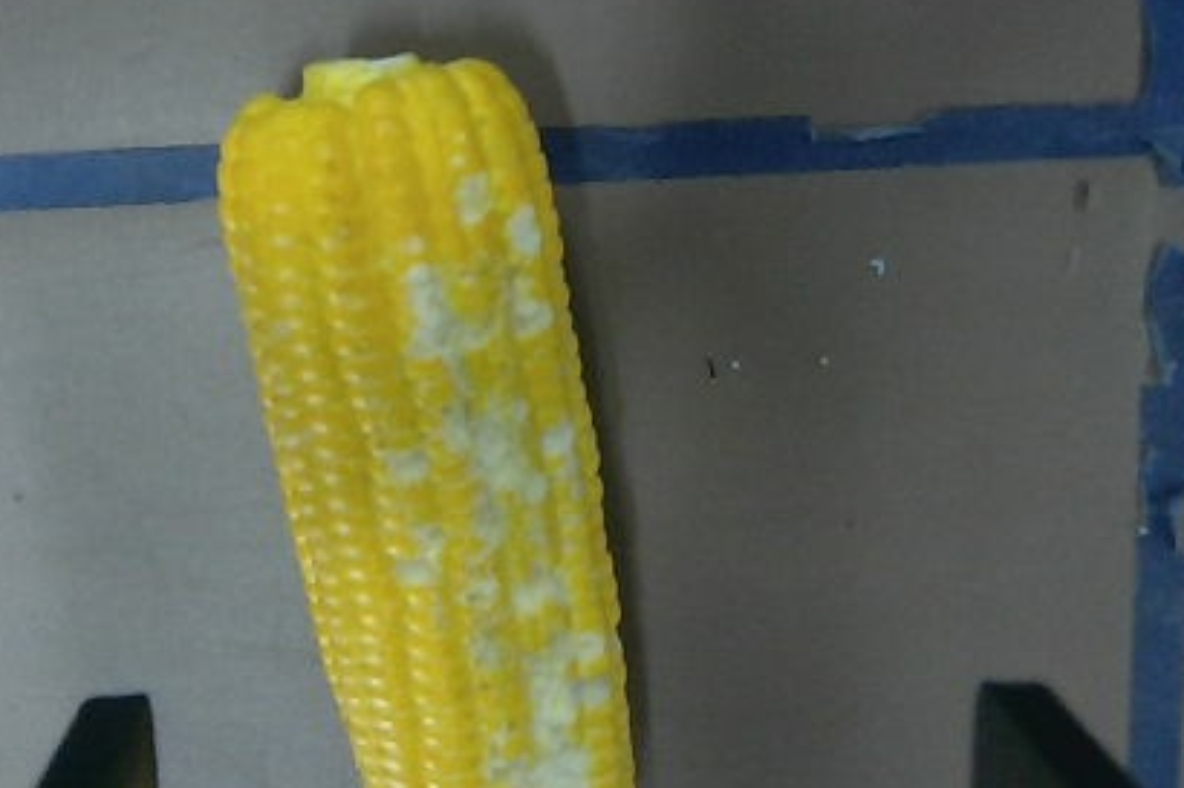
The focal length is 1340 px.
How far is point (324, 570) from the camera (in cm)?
20.6
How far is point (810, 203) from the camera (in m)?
0.233
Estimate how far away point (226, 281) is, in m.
0.237
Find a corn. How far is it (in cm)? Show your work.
Location: (394, 243)
Edge pixels: (291, 534), (596, 469)
Apparent span = √((596 - 291)² + (534 - 469)²) = 312 px
Real span ≈ 4.8 cm
Distance from the camera = focal length · real span / apparent span = 1340 · 4.8 / 312 = 20.6 cm
